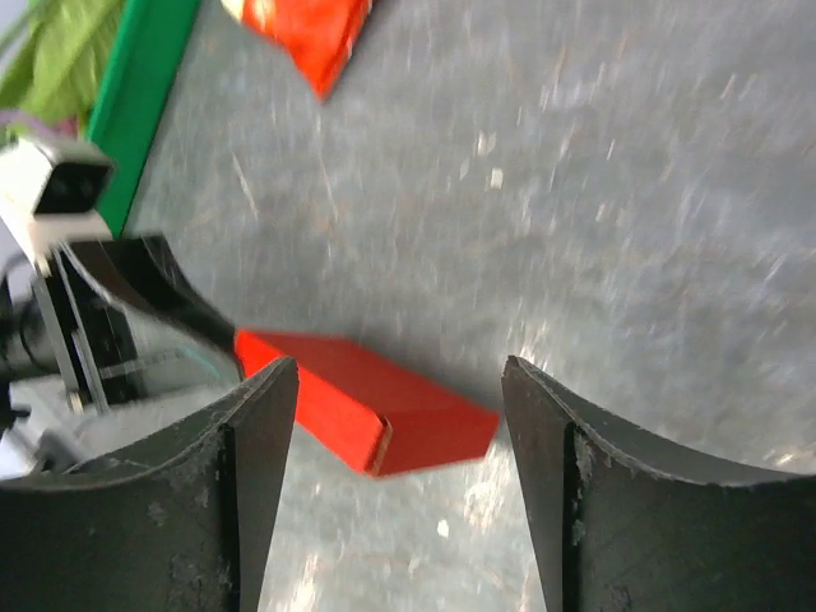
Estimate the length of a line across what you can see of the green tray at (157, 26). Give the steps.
Actual size ≈ 6.0 cm
Opposite edges: (99, 98), (159, 118)
Size in the image = √((159 - 99)² + (118 - 98)²) = 63 px
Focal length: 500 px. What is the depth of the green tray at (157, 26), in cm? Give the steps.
Distance = focal length · actual size / size in the image = 500 · 6.0 / 63 = 47.6 cm
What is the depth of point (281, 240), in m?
0.388
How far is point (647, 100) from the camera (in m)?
0.248
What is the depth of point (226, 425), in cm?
9.4
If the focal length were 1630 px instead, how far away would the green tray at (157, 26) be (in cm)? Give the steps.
Distance = focal length · actual size / size in the image = 1630 · 6.0 / 63 = 155.2 cm
